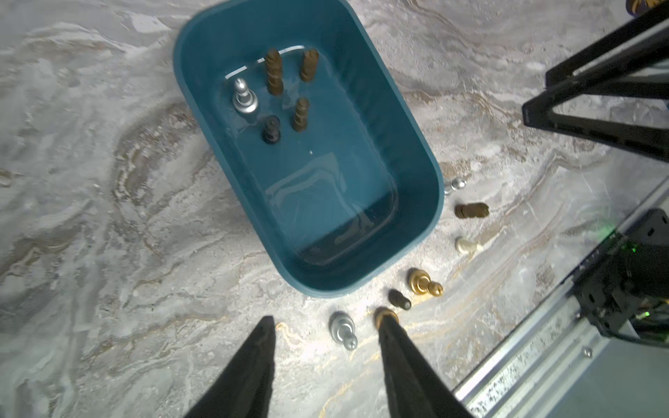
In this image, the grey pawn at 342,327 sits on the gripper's right.
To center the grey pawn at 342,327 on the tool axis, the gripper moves 12 mm right and 120 mm down.
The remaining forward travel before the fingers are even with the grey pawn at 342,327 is 88 mm.
